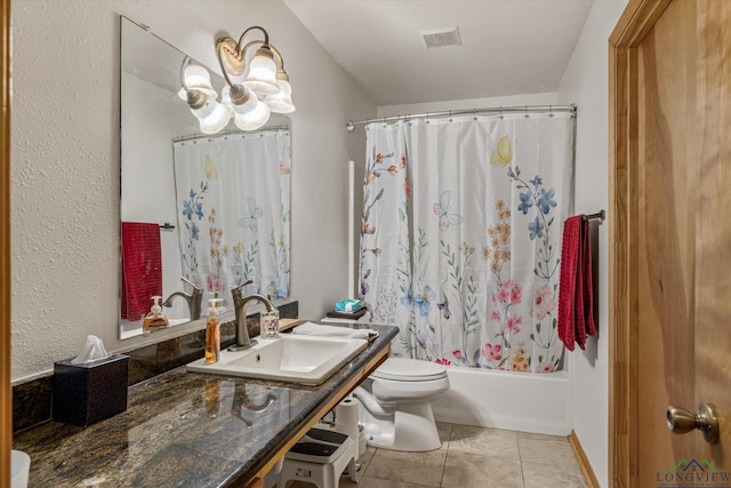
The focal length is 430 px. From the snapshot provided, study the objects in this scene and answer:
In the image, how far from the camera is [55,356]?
1.06 meters

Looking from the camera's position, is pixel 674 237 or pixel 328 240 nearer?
pixel 674 237

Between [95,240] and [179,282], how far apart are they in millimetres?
372

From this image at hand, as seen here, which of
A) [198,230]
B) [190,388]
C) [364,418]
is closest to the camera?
[190,388]

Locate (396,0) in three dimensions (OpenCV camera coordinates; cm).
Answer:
(16, -123, 215)

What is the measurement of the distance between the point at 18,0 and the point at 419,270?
235 centimetres

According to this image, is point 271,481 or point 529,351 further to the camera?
point 529,351

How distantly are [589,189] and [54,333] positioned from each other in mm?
2308

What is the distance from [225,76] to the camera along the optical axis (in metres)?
1.67

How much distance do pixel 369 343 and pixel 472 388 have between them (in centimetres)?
143

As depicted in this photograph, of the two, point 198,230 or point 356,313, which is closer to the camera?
point 198,230

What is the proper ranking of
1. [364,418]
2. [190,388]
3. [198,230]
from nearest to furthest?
[190,388] → [198,230] → [364,418]

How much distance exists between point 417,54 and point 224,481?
8.75ft

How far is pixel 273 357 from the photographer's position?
169 centimetres

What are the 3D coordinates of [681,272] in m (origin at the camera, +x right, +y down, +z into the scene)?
(0.88, 0.08, 1.19)

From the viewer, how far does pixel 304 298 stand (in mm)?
2420

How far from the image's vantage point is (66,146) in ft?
3.57

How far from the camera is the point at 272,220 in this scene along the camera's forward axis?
208cm

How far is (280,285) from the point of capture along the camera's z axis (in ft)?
7.09

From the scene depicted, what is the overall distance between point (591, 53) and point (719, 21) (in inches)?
63.6

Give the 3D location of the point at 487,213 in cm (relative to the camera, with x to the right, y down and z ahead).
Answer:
(79, -20, 278)

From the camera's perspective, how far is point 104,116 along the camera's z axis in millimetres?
1195

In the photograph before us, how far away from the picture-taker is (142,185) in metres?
1.34
